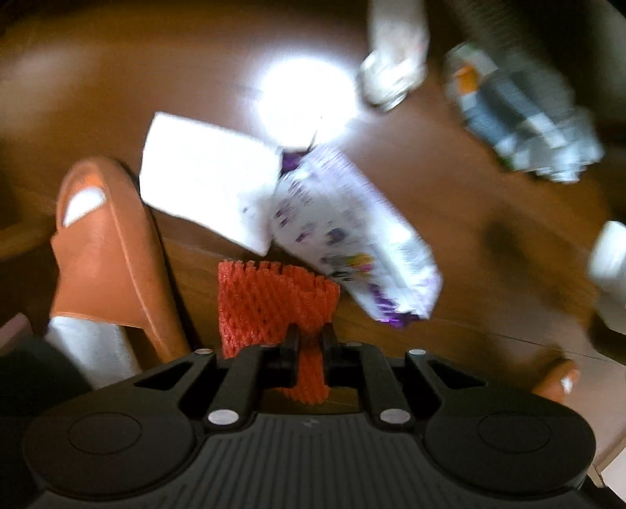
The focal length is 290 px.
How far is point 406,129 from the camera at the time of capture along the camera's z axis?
8.64 inches

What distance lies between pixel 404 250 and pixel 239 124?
0.167 metres

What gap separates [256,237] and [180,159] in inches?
3.74

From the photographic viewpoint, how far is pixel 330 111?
0.699 feet

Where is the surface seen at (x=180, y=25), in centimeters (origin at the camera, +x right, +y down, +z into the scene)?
(-11.4, -20.6, 17.4)

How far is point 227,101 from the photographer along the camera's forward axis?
206 mm

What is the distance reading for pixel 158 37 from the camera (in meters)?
0.176

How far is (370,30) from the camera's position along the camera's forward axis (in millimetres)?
182

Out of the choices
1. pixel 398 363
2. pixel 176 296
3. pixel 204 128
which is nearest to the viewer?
pixel 398 363

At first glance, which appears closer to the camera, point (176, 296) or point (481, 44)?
point (481, 44)

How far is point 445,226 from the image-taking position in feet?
0.829

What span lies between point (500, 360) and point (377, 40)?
0.388 metres

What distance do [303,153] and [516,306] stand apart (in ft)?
0.970

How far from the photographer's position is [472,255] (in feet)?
0.865

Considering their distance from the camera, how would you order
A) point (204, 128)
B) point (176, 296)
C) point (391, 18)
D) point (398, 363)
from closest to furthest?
point (398, 363), point (391, 18), point (204, 128), point (176, 296)

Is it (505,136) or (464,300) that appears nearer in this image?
(505,136)

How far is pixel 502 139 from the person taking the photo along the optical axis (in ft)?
0.654

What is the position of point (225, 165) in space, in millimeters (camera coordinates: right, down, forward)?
(-70, -79, 223)

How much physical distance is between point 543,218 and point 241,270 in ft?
1.032

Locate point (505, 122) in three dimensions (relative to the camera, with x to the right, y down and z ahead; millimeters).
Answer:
(162, -117, 185)

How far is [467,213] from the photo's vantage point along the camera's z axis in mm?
248

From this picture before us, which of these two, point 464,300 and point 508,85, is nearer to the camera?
point 508,85

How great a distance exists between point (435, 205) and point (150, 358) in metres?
0.301
